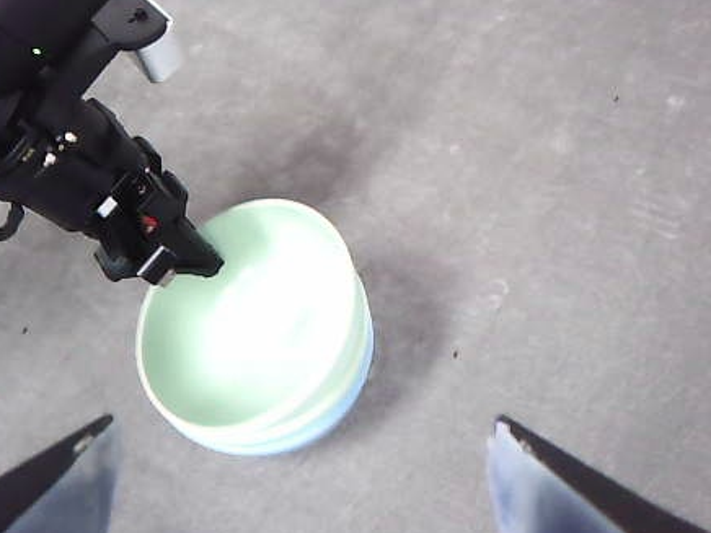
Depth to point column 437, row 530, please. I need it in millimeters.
Depth: 409 millimeters.
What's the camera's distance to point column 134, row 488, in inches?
17.2 inches from the camera.
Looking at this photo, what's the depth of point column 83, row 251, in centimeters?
I'd say 53.8 centimeters.
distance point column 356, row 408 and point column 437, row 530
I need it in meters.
My estimate is 0.086 meters.
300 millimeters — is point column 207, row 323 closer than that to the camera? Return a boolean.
False
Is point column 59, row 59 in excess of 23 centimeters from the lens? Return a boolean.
True
